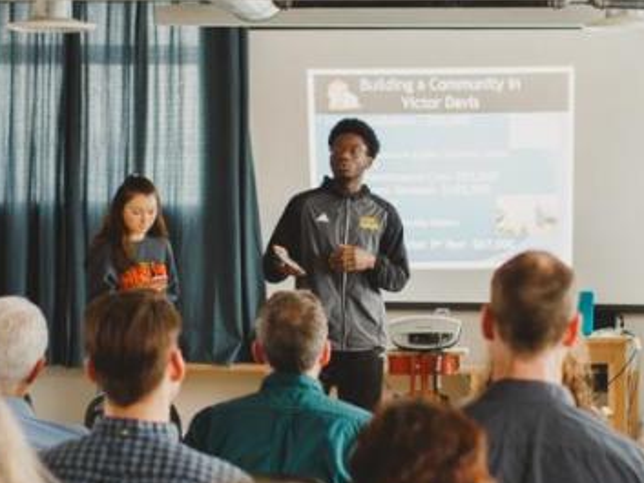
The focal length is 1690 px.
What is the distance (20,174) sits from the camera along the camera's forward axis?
11.7 m

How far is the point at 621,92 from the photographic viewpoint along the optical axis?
35.8 feet

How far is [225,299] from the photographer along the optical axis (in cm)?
1154

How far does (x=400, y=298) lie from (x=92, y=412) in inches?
248

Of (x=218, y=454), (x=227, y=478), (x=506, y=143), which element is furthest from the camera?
(x=506, y=143)

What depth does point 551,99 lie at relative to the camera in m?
10.9

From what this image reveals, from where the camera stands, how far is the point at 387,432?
2.07 metres

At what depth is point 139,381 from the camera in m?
2.95

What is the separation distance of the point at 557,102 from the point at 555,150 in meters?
0.31

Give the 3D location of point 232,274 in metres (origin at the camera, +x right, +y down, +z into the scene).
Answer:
(-0.61, 0.22, 11.52)

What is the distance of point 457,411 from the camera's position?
2195mm

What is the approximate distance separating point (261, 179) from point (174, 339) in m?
8.35

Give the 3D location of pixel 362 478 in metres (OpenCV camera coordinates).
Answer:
(0.05, 0.29, 2.06)

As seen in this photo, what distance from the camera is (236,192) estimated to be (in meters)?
11.5

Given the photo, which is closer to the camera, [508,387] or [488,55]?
[508,387]

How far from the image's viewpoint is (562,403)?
2.80m

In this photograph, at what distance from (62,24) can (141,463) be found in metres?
6.79

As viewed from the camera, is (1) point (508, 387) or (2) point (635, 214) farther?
(2) point (635, 214)

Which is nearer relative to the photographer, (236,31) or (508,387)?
(508,387)

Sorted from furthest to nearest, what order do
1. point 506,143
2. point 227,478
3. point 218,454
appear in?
point 506,143
point 218,454
point 227,478

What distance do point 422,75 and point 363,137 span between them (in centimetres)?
424

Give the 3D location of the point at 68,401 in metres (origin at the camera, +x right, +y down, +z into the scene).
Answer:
(-1.76, 1.11, 11.78)

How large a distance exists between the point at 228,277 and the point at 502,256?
6.29 feet
